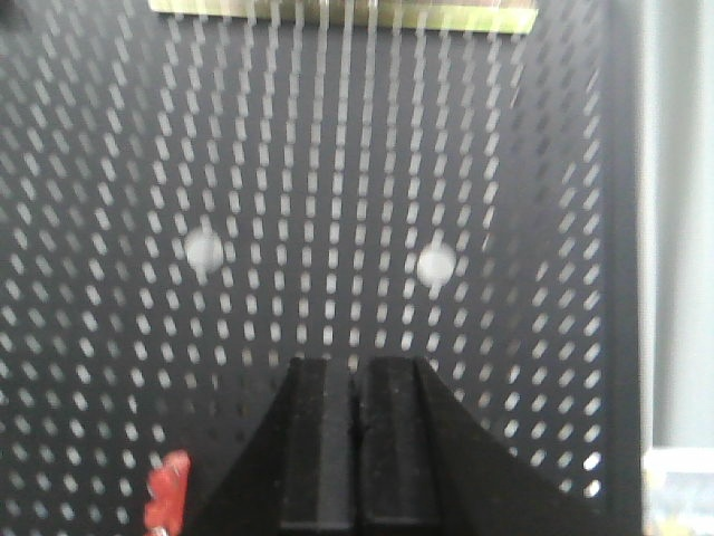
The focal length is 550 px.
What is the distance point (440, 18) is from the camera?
381 mm

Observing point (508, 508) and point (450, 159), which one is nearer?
point (508, 508)

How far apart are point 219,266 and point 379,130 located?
139 mm

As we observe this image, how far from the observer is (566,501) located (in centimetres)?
6.6

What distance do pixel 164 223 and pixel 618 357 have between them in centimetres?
29.6

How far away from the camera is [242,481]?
0.074 metres

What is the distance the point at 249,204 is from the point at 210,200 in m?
0.024

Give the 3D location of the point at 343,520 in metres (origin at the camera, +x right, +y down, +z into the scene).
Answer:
(-0.002, 0.033, 0.068)

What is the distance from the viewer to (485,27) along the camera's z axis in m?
0.386

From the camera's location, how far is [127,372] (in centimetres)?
33.5

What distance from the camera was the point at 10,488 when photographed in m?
0.325

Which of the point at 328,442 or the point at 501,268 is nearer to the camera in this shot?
the point at 328,442

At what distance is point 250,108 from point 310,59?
5.5 centimetres

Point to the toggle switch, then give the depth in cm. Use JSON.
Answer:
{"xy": [169, 491], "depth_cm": 31.2}

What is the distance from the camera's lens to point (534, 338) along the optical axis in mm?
347

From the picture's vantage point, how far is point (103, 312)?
0.337m

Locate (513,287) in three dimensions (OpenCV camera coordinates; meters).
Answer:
(0.101, 0.024, 0.353)

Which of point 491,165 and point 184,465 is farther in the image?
point 491,165
